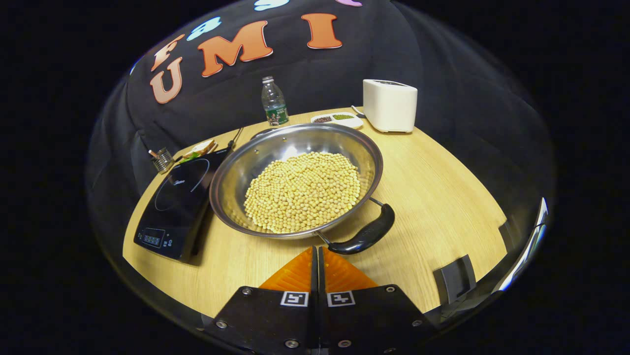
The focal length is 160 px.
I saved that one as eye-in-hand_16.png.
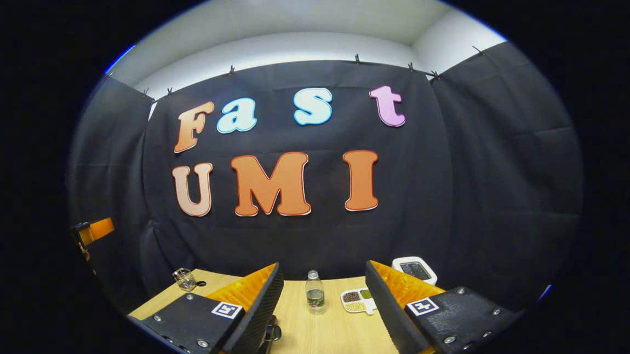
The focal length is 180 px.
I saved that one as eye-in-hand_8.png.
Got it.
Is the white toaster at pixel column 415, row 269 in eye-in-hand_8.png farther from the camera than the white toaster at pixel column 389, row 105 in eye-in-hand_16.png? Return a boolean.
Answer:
True
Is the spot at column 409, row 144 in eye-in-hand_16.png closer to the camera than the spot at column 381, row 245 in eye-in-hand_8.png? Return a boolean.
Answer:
True
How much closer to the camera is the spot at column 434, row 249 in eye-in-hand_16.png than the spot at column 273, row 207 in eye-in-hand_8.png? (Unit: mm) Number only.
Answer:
596
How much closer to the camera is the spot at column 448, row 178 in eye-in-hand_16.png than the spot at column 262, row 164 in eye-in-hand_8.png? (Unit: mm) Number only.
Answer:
519
